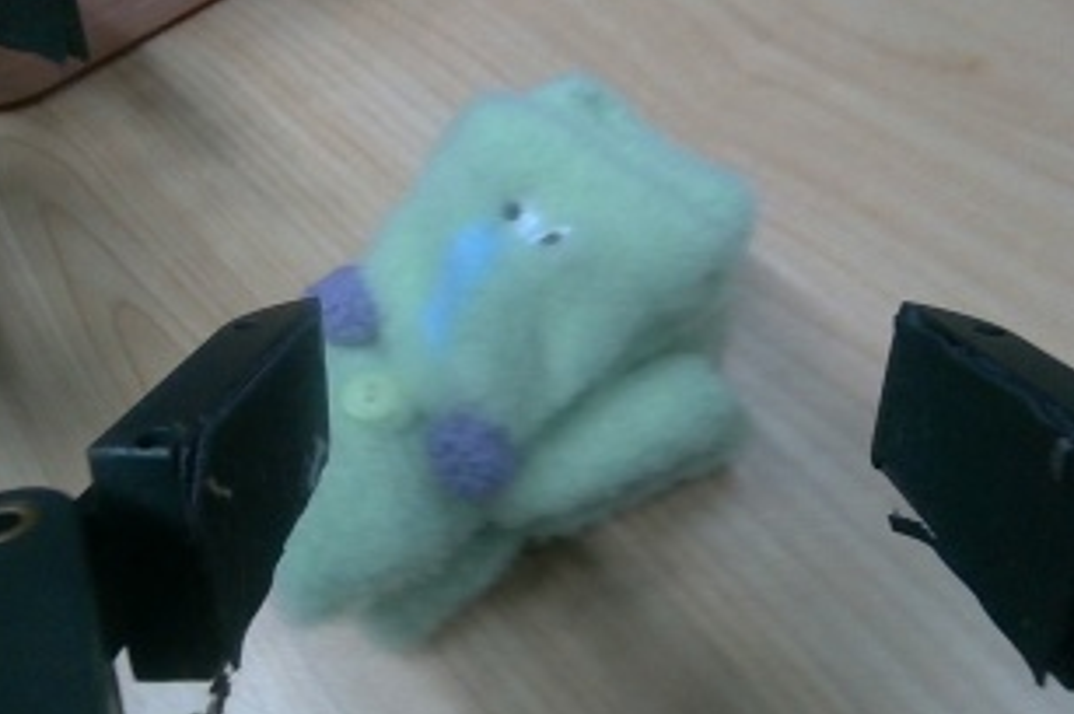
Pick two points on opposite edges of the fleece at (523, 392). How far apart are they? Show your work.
Physical span ≈ 10.4 cm
Opposite edges: (501, 571), (563, 77)
Span in pixels = √((563 - 501)² + (571 - 77)²) = 498 px
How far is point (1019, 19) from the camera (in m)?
0.23
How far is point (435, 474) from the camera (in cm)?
14.1
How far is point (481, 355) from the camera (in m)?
0.14
